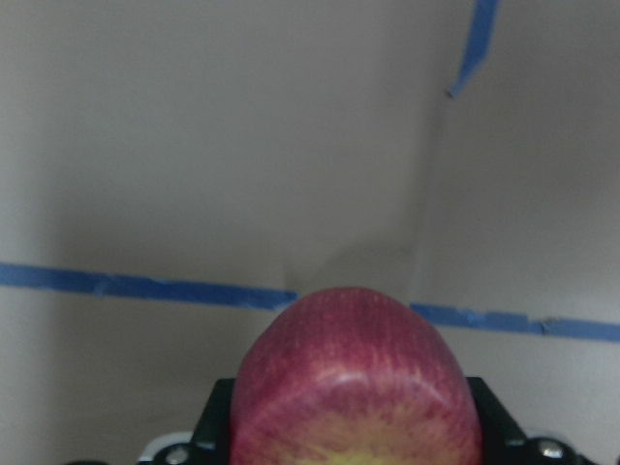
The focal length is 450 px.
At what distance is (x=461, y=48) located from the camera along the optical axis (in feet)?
0.614

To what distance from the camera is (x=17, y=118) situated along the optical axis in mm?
175

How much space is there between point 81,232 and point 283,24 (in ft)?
0.386

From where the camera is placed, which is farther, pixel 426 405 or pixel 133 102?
pixel 133 102

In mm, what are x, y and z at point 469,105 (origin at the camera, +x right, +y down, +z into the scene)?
(67, -55, 192)

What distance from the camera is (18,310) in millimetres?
189

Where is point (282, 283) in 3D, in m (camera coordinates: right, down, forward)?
(-0.013, 0.022, 0.198)

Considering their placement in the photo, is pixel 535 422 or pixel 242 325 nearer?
pixel 242 325

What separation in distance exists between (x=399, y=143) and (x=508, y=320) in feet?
0.325

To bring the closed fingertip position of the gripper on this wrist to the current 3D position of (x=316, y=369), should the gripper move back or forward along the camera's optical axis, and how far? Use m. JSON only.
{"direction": "back", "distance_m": 0.031}

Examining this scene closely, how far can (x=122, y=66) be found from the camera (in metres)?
0.175

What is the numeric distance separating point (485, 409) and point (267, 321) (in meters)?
0.101

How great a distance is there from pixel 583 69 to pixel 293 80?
12.6 cm

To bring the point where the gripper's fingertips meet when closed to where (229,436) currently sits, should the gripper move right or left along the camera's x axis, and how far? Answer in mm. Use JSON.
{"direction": "left", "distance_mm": 38}

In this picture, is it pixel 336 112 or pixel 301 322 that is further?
pixel 336 112

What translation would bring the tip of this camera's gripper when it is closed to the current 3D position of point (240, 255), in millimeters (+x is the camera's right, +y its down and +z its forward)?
(-43, -48, 34)

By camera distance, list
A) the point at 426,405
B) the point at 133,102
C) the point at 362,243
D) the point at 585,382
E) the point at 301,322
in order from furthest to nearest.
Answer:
the point at 585,382 > the point at 362,243 > the point at 133,102 > the point at 301,322 > the point at 426,405

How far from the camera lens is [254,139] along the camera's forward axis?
186 millimetres

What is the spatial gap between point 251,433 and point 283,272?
8.1cm

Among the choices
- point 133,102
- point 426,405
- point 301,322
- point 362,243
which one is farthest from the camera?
point 362,243

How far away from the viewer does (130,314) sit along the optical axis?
19.4cm

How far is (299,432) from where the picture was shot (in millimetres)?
125

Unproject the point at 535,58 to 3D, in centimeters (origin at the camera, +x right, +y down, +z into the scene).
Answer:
(9.5, -7.5, 19.1)

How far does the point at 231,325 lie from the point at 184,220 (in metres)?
0.051

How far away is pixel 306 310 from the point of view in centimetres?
16.3

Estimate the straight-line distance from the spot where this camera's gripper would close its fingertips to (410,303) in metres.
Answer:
0.062

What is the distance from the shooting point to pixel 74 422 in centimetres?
20.1
